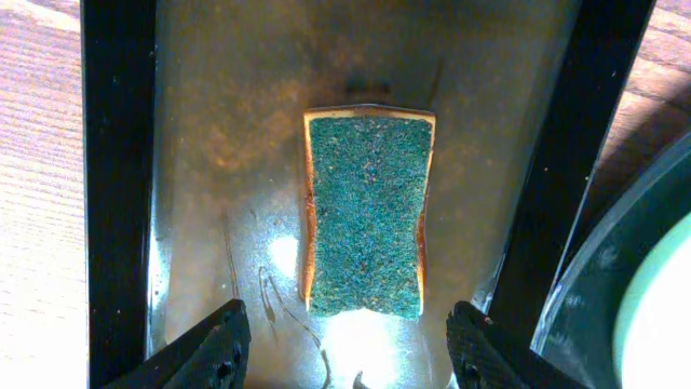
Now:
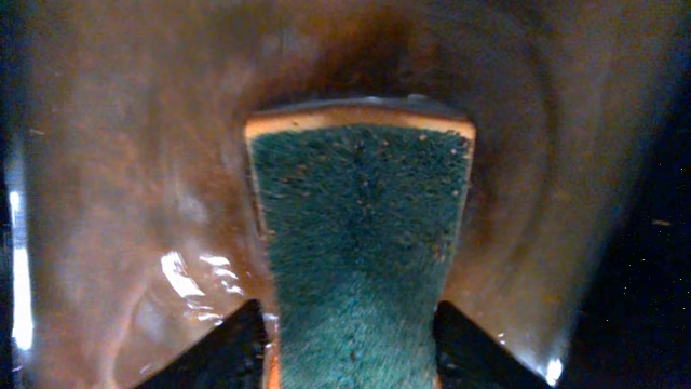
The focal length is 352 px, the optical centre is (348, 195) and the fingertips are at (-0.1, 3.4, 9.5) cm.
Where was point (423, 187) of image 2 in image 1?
[407, 151]
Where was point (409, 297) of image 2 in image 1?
[400, 217]
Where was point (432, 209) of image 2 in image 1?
[412, 162]
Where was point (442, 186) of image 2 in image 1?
[417, 149]
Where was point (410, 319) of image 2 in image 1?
[401, 231]
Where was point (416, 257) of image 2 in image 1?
[404, 192]
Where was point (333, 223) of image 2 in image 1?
[352, 173]
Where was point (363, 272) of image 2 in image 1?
[371, 207]
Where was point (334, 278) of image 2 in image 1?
[351, 208]
